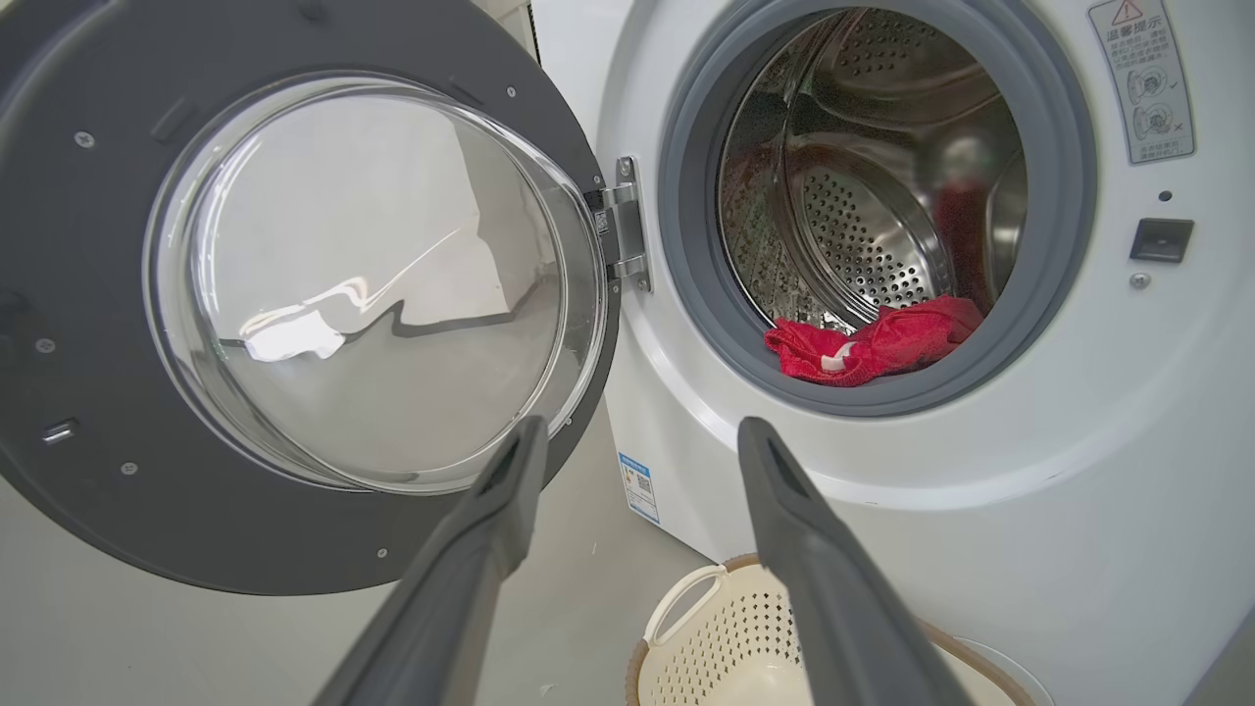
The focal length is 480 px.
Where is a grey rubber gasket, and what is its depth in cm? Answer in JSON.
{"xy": [995, 27], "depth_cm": 24.9}
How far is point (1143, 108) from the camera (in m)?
0.220
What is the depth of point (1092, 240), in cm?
25.8
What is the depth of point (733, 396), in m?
0.519
